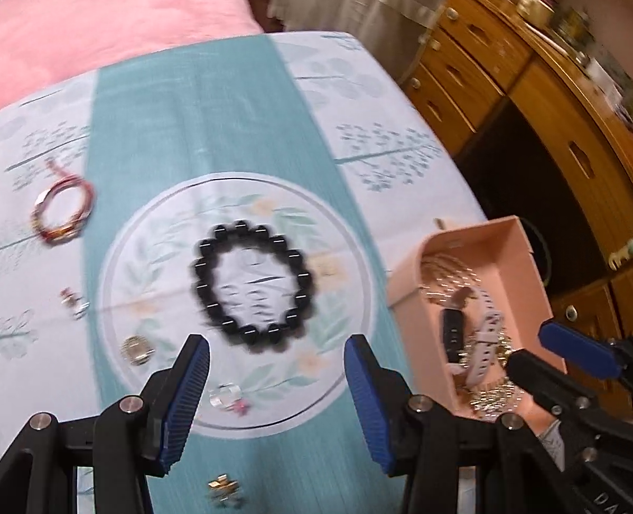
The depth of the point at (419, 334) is 209 mm.
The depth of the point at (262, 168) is 269 mm.
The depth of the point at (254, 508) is 165 mm.
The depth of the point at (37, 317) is 177 mm.
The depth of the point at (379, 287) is 247 mm.
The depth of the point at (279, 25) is 1460 mm.
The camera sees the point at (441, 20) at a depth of 731 mm.
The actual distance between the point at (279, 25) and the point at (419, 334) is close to 1844 mm.
